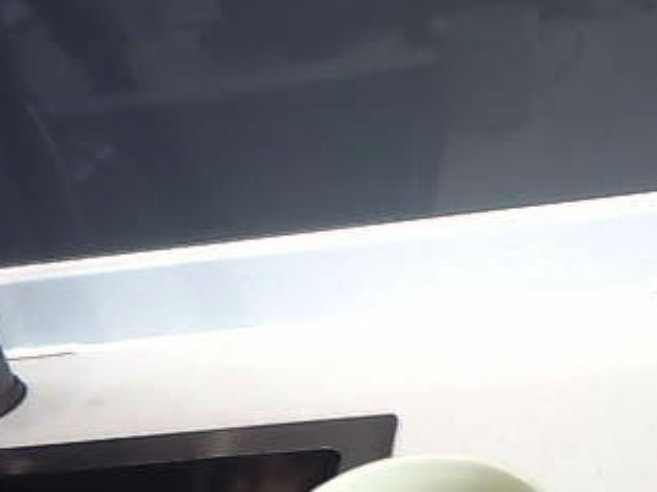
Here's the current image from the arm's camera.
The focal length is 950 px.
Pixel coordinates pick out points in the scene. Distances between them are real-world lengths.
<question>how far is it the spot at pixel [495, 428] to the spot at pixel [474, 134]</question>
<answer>Estimated: 17.4 centimeters.</answer>
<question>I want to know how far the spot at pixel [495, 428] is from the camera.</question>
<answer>About 44.7 centimeters from the camera.</answer>
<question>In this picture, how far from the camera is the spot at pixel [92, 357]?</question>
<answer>Somewhere near 60.3 centimeters.</answer>
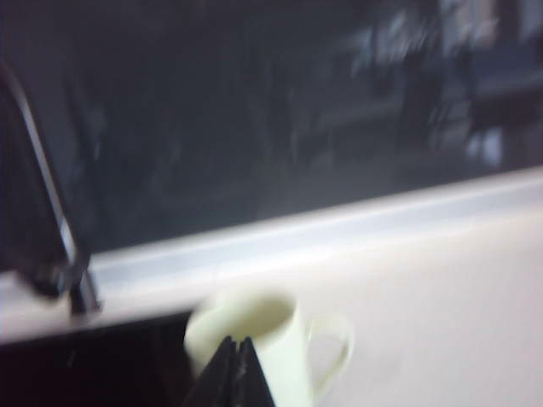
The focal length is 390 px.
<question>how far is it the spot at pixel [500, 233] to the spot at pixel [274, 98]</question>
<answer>Estimated: 40.3 centimeters.</answer>
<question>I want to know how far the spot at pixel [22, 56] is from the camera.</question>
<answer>About 59.1 centimeters from the camera.</answer>
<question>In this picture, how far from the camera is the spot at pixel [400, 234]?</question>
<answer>Somewhere near 62.9 centimeters.</answer>
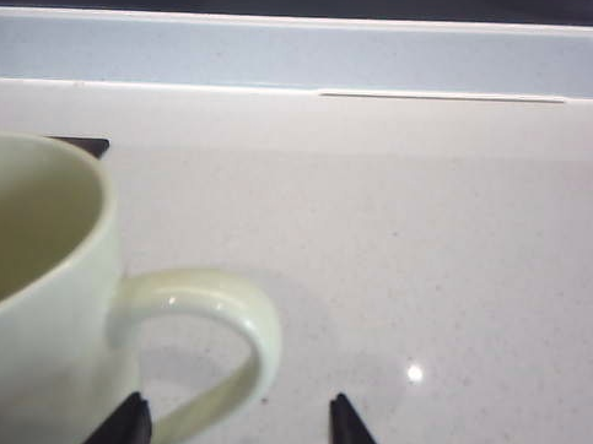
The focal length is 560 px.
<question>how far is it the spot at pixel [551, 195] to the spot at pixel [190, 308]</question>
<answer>Estimated: 26.1 centimeters.</answer>
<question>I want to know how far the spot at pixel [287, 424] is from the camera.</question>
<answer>About 18.6 centimeters from the camera.</answer>
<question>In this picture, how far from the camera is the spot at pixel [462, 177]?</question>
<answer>Somewhere near 33.5 centimeters.</answer>
